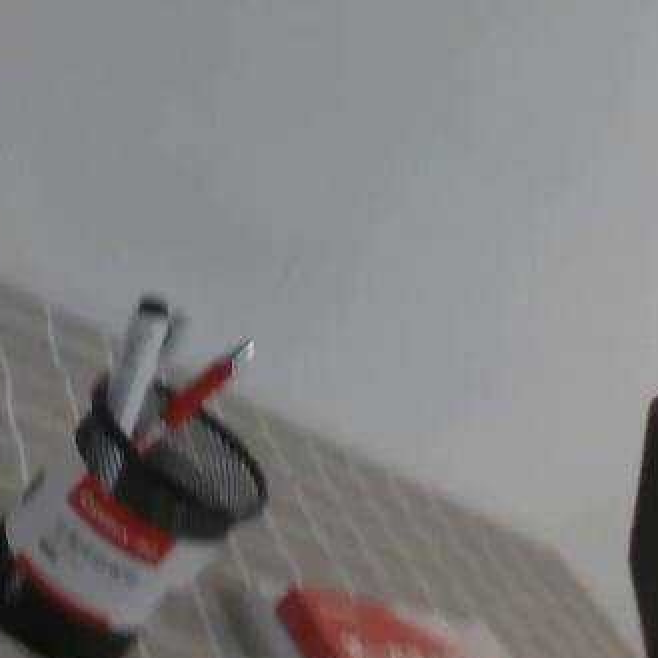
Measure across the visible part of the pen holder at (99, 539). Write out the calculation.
True size ≈ 11.9 cm
Edge pixels: (28, 646), (206, 412)
Size in the image = √((206 - 28)² + (646 - 412)²) = 294 px
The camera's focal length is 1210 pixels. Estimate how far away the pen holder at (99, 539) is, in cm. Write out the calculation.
Distance = focal length · true size / size in the image = 1210 · 11.9 / 294 = 49.0 cm
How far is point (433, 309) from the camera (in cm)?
96.6
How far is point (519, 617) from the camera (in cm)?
90.0
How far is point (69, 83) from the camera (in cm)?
81.0
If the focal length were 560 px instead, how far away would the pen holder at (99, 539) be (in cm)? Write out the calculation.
Distance = focal length · true size / size in the image = 560 · 11.9 / 294 = 22.7 cm
